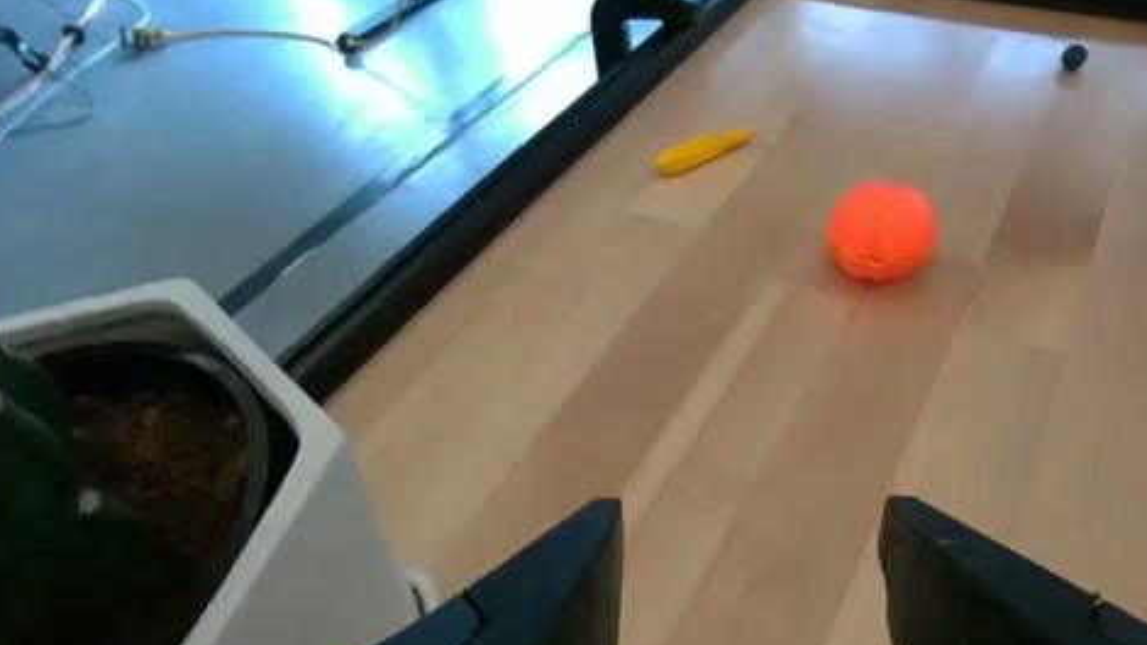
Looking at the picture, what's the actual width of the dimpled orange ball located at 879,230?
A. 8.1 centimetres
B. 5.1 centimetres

B

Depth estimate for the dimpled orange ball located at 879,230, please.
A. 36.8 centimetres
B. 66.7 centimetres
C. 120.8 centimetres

A

